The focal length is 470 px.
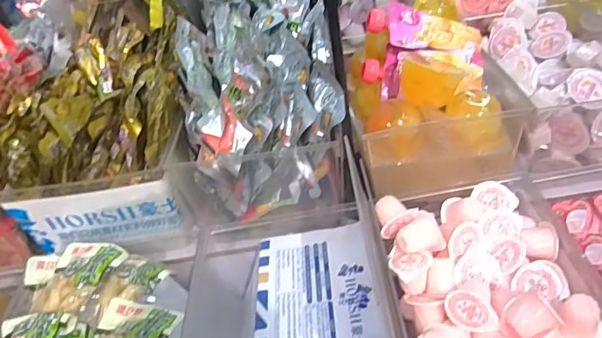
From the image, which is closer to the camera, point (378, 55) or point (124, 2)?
point (378, 55)

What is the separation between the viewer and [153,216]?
601mm

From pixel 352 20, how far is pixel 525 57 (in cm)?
28.8

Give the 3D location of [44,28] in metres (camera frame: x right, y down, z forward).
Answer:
(-0.434, -0.242, 0.846)

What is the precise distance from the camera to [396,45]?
622 millimetres

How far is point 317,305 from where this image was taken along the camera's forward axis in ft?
1.69

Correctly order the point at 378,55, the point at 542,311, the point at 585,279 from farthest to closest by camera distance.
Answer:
the point at 378,55
the point at 585,279
the point at 542,311

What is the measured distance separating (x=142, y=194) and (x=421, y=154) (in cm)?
33.8

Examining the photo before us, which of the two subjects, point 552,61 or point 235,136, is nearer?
point 235,136

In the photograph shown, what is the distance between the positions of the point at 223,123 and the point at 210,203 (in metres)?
0.13

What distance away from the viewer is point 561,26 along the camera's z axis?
732mm

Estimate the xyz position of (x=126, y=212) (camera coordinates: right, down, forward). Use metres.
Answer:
(-0.207, 0.051, 0.597)

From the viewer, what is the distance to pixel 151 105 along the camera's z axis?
21.05 inches

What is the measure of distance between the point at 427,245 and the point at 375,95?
0.732ft

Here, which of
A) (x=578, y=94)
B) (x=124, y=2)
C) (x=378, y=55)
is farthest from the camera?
(x=124, y=2)

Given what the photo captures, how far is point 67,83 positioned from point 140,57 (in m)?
0.10

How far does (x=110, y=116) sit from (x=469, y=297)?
1.463 feet

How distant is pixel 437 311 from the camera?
47.6 centimetres

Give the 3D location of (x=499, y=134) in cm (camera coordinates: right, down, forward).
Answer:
(24.7, -4.2, 56.2)

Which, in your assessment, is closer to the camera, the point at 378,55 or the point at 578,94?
the point at 578,94

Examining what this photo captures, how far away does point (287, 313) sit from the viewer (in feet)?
1.69

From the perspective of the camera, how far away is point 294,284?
542 mm

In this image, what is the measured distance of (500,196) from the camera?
1.808 feet
